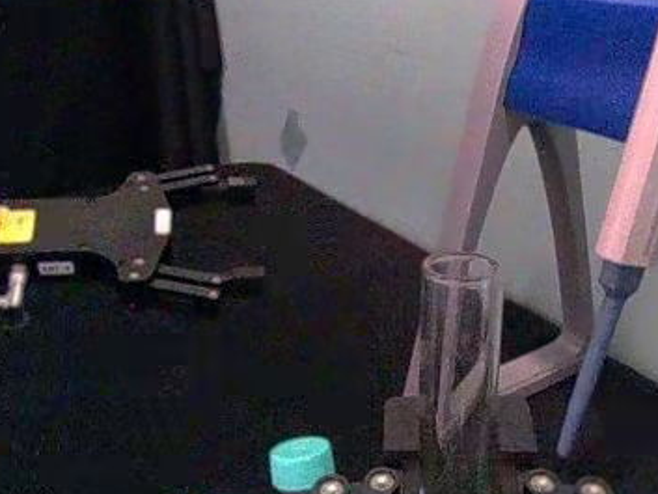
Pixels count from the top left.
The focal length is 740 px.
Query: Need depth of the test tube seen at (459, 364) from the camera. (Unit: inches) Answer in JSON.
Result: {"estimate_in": 5.4}
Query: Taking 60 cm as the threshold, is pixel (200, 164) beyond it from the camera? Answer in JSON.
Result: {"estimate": true}
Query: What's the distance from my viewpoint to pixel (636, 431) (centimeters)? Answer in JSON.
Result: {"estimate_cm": 44.5}
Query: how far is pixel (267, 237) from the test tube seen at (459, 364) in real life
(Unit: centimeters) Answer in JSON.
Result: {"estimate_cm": 62.0}
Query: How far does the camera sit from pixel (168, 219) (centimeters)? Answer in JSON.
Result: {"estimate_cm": 43.5}
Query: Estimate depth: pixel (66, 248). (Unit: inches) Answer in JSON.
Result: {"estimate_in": 16.4}
